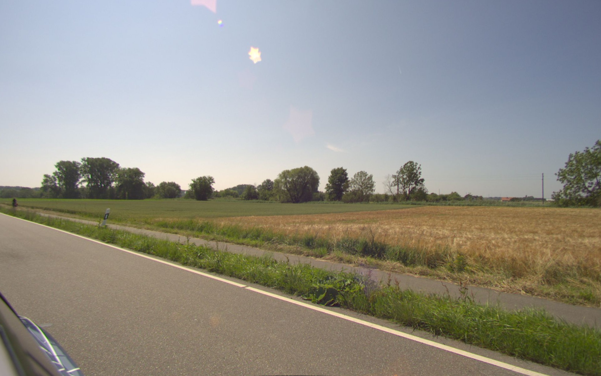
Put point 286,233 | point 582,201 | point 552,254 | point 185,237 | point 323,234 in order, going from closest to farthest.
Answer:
point 552,254 < point 323,234 < point 286,233 < point 185,237 < point 582,201

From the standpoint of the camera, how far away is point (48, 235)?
12.3m

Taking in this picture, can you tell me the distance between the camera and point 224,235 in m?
14.2

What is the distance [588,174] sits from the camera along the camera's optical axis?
61.7 m

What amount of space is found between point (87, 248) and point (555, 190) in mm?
88808

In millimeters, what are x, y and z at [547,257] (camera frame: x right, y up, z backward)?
(5701, -1556, -7077)

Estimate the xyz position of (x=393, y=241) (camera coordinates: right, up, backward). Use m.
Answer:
(3.03, -1.63, -9.66)

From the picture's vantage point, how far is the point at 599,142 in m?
64.1

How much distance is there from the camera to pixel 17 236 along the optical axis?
1172 centimetres

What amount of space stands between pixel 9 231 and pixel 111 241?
7020 millimetres

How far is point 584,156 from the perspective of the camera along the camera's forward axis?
204ft

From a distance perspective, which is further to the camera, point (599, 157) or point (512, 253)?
point (599, 157)

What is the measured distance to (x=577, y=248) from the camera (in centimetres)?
873

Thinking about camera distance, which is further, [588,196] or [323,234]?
[588,196]

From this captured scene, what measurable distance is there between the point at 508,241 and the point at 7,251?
14.8 m

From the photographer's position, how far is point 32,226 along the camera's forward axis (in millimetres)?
16178

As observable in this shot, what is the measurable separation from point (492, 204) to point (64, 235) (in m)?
81.2

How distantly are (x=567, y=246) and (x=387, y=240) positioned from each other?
4953 millimetres

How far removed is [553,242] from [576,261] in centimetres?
324

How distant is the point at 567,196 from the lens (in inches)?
2635

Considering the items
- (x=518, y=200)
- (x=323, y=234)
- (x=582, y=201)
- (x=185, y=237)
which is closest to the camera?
(x=323, y=234)

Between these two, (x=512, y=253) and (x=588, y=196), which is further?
(x=588, y=196)

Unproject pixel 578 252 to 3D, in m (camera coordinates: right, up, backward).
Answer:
(7.26, -1.63, -8.02)
